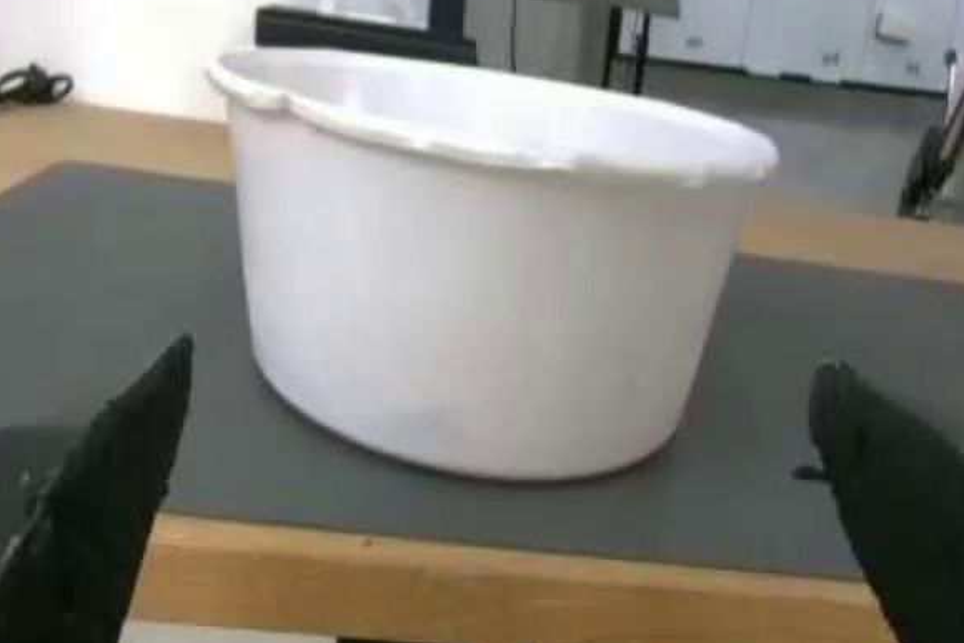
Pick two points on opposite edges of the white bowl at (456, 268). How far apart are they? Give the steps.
Physical size ≈ 18.5 cm
Edge pixels: (239, 231), (714, 312)
Size in pixels = √((714 - 239)² + (312 - 231)²) = 482 px
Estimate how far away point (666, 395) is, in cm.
32.4
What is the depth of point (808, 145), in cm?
305.9
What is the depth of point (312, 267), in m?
0.28
